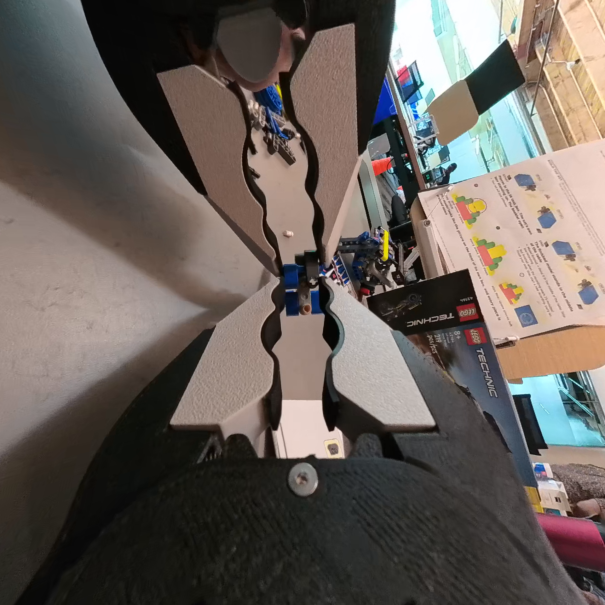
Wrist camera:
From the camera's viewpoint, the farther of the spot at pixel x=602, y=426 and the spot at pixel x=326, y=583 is the spot at pixel x=602, y=426.
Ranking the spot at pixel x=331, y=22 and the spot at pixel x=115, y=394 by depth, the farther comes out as the spot at pixel x=115, y=394.
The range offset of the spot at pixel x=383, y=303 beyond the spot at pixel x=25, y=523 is 11.7in.
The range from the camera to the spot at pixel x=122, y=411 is 4.4in.
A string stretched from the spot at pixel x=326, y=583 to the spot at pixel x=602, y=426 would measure 316.0in.
